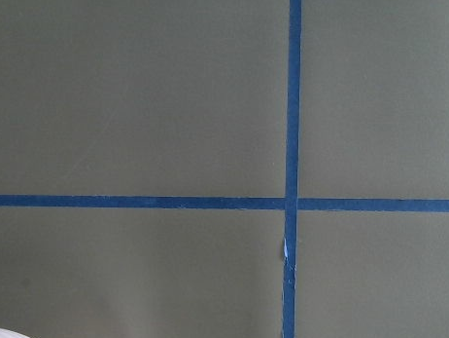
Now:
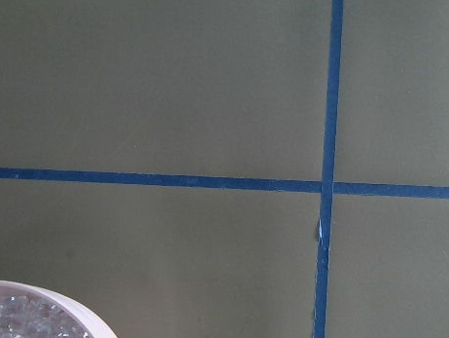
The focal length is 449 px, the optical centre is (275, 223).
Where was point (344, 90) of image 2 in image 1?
[305, 99]
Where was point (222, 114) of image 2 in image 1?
[178, 130]
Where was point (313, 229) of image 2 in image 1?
[278, 248]
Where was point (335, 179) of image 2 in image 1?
[299, 195]
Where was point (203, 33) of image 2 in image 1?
[155, 44]
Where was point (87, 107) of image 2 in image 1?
[37, 127]
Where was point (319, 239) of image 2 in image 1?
[284, 258]
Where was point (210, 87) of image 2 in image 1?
[164, 101]
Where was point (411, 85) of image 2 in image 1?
[376, 92]
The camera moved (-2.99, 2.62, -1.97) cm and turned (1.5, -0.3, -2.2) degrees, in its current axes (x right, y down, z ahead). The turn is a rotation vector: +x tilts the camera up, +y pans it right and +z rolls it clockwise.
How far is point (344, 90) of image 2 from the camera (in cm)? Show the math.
Same point in image 1: (305, 99)
Lens distortion: small
With the camera's turn undone = (305, 99) rotated by (-1.5, 0.3, 2.2) degrees = (312, 113)
Parallax in x = 312 − 344 = -32 px
Pixels from centre = 312 − 275 = 37 px
Depth = (focal length × move right − pixels from centre × move ahead) ÷ parallax = (449 × (-2.99) − 37 × (-1.97)) ÷ (-32) = (-1342.51 − (-72.89)) ÷ (-32) = -1269.62 ÷ (-32) = 39.7 cm
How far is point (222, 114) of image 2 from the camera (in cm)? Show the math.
Same point in image 1: (178, 130)
Lens distortion: small
With the camera's turn undone = (178, 130) rotated by (-1.5, 0.3, 2.2) degrees = (184, 139)
Parallax in x = 184 − 222 = -38 px
Pixels from centre = 184 − 275 = -91 px
Depth = (focal length × move right − pixels from centre × move ahead) ÷ parallax = (449 × (-2.99) − (-91) × (-1.97)) ÷ (-38) = (-1342.51 − 179.27) ÷ (-38) = -1521.78 ÷ (-38) = 40.0 cm
